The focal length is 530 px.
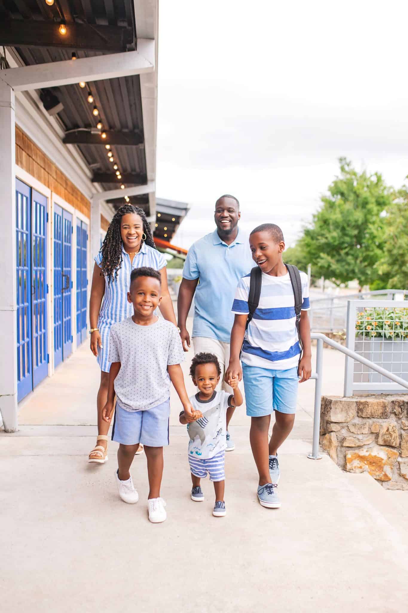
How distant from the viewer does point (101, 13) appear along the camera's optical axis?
400 centimetres

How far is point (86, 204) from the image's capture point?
33.8ft

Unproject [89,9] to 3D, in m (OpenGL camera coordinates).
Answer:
(-0.85, 2.20, -3.91)

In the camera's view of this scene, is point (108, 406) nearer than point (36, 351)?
Yes

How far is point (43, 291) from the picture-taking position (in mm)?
6371

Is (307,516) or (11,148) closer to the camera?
(307,516)

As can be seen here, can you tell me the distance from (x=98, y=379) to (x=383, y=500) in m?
3.73

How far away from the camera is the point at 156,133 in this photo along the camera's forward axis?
22.7ft

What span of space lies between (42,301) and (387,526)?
15.4 feet

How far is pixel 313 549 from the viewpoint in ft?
8.14

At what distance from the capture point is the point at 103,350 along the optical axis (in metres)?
3.27

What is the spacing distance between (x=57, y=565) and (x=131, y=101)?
5169mm

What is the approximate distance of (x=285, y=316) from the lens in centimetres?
294

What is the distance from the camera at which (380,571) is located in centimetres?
233

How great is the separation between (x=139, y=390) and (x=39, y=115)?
4.36 metres

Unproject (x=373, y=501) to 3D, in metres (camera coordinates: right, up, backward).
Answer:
(1.34, -1.54, -4.17)

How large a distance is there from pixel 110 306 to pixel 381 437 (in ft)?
10.0

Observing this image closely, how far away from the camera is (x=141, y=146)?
7551mm

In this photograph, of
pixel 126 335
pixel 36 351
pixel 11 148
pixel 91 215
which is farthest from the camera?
pixel 91 215

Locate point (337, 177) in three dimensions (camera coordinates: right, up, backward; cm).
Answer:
(716, 693, -2825)

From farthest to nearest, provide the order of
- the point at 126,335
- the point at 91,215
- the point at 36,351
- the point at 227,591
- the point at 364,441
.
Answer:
the point at 91,215 > the point at 36,351 > the point at 364,441 > the point at 126,335 > the point at 227,591

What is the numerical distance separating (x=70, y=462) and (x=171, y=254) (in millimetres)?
25206
